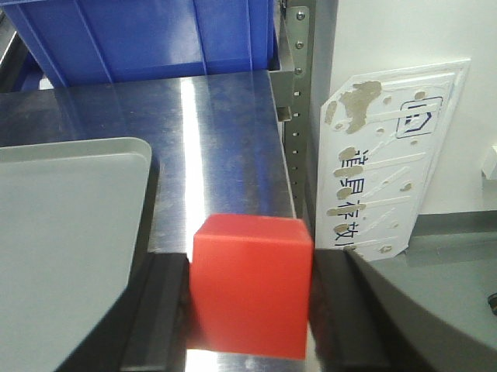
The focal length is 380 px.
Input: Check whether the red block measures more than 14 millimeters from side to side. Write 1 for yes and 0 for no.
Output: 1
